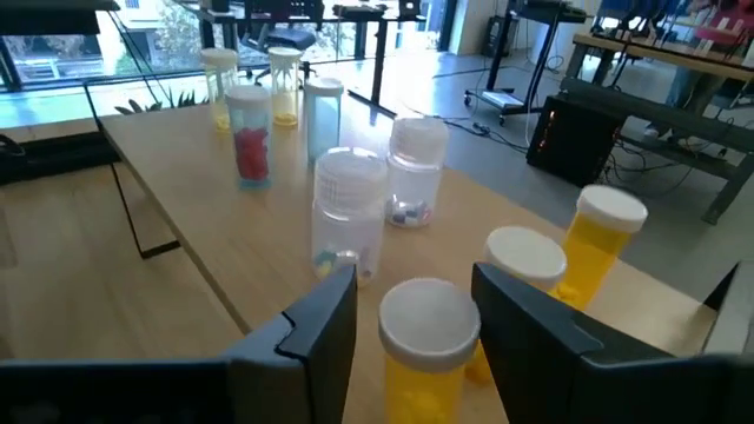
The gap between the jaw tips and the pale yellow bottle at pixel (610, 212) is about 9.4 cm.
